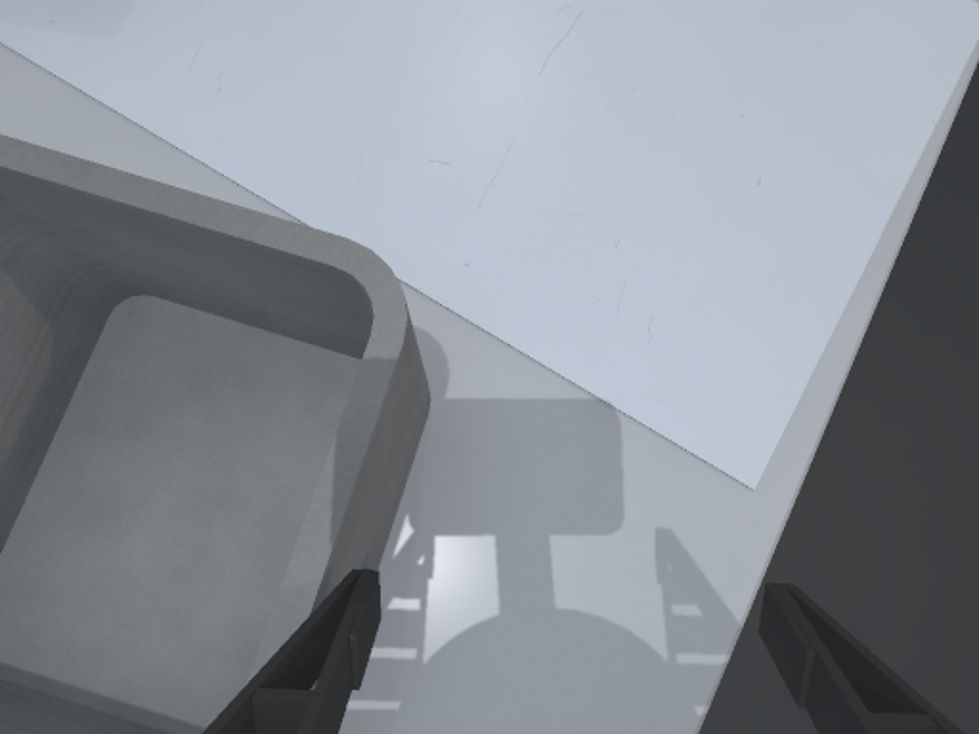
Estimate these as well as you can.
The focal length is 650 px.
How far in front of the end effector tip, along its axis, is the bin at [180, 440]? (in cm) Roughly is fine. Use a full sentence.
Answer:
The approach depth from the fingertips to the bin at [180, 440] is about 8 centimetres.
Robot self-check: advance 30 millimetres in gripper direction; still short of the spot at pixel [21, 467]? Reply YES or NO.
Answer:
YES.
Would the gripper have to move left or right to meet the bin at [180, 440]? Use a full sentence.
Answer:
Relative to the gripper, the bin at [180, 440] is on the left.
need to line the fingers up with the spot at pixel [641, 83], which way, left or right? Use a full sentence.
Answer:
With the gripper as reference, the spot at pixel [641, 83] sits to the right.
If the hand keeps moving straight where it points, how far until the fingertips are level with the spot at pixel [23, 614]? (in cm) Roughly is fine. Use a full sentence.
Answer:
In the gripper's forward direction, the gap from the tips to the spot at pixel [23, 614] measures 6 centimetres.
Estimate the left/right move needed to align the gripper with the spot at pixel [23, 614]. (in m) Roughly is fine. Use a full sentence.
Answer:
The off-center distance of the spot at pixel [23, 614] from the gripper centerline is 0.14 metres to the left.
